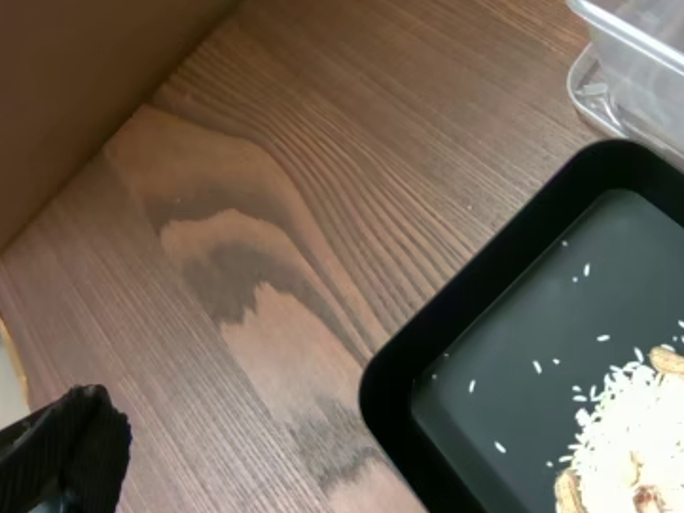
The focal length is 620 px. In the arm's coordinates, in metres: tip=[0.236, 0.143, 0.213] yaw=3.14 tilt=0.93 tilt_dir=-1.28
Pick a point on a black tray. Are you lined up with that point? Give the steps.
Black tray: pixel (620, 216)
Going straight down, the gripper lands at: (589, 456)
Offset right in the picture ≈ 0.028 m
Offset up in the picture ≈ 0.116 m
Picture right, in the arm's axes = (cos(yaw), sin(yaw)) = (cos(3.14), sin(3.14)) = (-1.000, 0.002)
Picture up, in the arm's axes = (-sin(yaw), cos(yaw)) = (-0.002, -1.000)
Move = offset right × picture right + offset up × picture up = 0.028 × (-1.000, 0.002) + 0.116 × (-0.002, -1.000) = (-0.028, -0.116) m
New position = tip + move = (0.236, 0.143) + (-0.028, -0.116) = (0.208, 0.027) m
Distance to move = √((-0.028)² + (-0.116)²) = 0.119 m
Lined up (within 0.02 m)? 0.119 ≥ 0.02, so no
